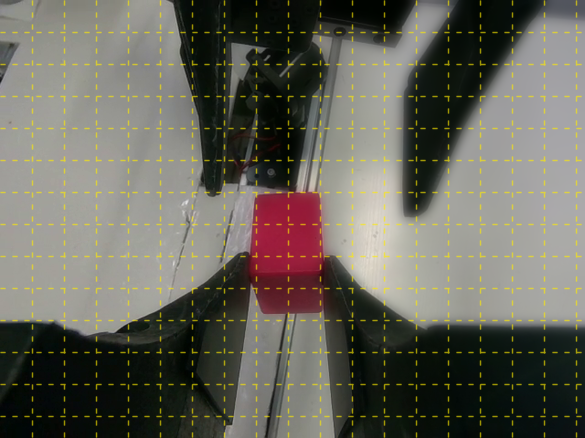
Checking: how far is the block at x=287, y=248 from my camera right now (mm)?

146

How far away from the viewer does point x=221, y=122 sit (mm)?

133

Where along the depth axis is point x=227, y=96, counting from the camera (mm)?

134

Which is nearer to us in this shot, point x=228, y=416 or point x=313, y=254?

point x=228, y=416

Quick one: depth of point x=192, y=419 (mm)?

75

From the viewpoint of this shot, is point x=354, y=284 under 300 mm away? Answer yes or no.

yes

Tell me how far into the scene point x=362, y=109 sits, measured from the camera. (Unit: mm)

520

